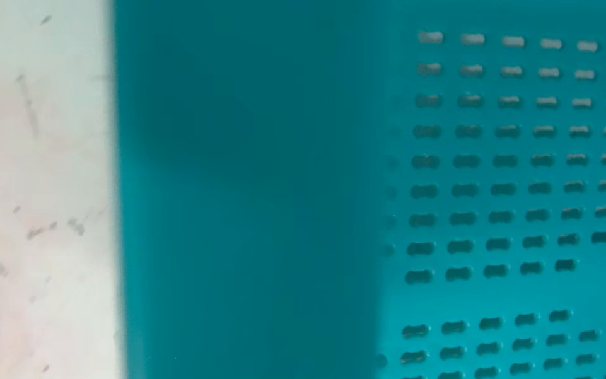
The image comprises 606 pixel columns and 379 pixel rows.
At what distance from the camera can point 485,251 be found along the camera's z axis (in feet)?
0.55

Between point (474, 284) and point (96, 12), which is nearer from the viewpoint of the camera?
point (96, 12)

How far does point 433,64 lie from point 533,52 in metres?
0.04

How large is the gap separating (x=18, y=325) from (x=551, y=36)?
0.666 feet

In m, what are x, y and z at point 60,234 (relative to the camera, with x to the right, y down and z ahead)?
(-0.078, 0.014, 0.125)

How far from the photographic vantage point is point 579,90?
17.6 cm

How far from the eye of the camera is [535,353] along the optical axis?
180 millimetres

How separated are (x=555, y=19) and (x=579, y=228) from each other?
0.07 metres

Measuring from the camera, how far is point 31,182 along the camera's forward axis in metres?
0.12

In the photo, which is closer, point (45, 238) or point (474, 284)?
point (45, 238)

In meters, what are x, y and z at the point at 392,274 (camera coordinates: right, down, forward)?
(0.030, 0.028, 0.154)

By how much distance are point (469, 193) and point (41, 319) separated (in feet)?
0.50

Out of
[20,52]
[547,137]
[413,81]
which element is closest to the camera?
[20,52]

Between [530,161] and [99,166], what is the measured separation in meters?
0.15

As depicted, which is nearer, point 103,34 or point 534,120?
point 103,34

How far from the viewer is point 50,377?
0.13m

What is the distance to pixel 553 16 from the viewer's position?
167 millimetres

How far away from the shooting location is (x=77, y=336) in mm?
128

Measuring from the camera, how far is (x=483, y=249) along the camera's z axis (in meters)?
0.17

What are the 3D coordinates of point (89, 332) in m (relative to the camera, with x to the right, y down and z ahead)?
(-0.071, 0.045, 0.129)

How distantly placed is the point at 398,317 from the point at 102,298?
103 millimetres

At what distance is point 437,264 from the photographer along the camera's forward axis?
6.33 inches

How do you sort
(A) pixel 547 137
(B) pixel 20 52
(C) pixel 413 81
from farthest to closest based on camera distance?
(A) pixel 547 137 → (C) pixel 413 81 → (B) pixel 20 52
